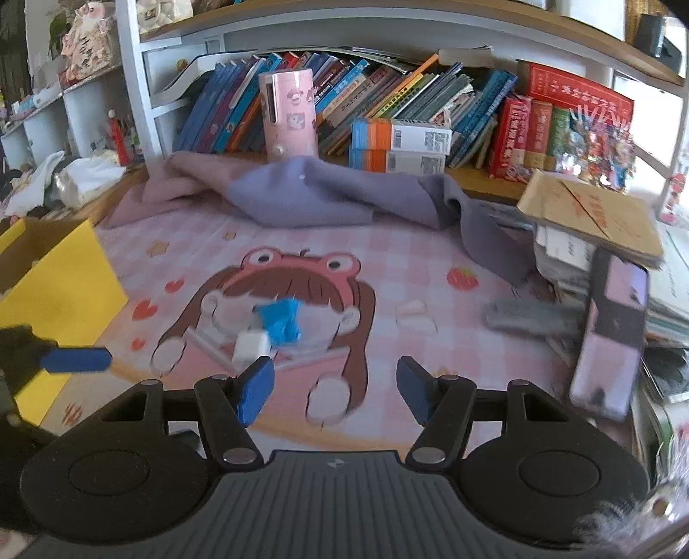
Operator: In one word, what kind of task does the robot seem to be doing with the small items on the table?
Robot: Grasping
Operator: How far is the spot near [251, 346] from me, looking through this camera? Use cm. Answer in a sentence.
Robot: Relative to the camera, the spot near [251, 346] sits at a depth of 25.6 cm.
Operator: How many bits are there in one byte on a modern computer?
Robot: Eight bits
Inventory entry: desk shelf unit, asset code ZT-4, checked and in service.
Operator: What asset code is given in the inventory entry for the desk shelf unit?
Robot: The asset code given is ZT-4.
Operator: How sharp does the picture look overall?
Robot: The picture looks somewhat soft, with fine details such as the book spine text hard to read.
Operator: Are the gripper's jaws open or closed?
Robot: Open, with a wide gap
